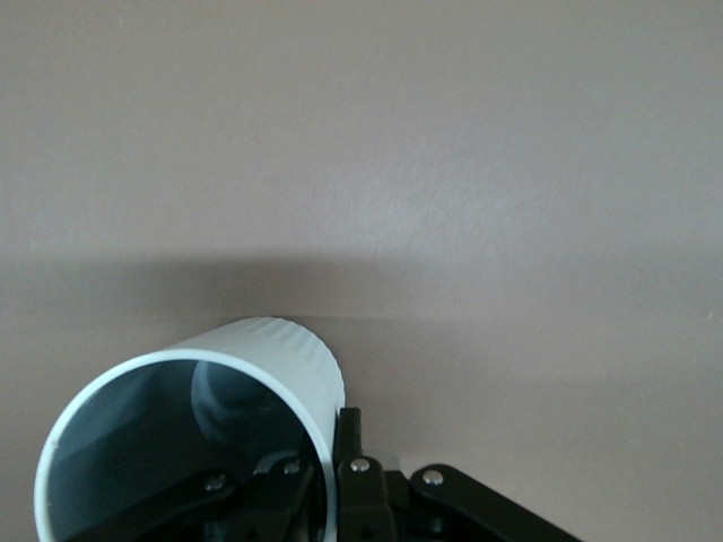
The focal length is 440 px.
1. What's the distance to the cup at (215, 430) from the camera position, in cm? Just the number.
20.1
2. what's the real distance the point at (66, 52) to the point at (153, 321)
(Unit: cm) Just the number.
12.9
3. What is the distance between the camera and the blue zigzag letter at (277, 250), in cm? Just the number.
not in this picture
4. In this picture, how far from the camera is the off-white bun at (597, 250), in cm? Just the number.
no off-white bun in view
